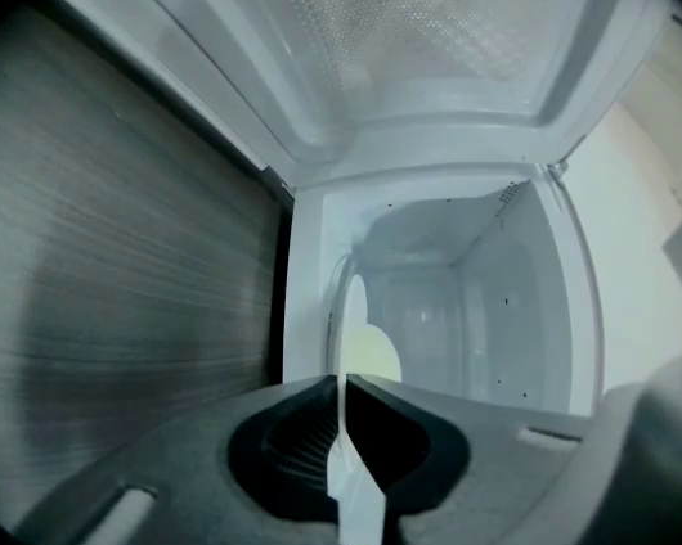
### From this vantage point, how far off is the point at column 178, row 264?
8.2 cm

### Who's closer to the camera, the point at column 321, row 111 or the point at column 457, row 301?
the point at column 321, row 111

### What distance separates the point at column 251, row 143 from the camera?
11.1 cm

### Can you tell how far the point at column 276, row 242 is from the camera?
16.6 cm

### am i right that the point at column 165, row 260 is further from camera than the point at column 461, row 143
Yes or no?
no

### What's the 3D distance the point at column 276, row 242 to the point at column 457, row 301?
32.0 cm

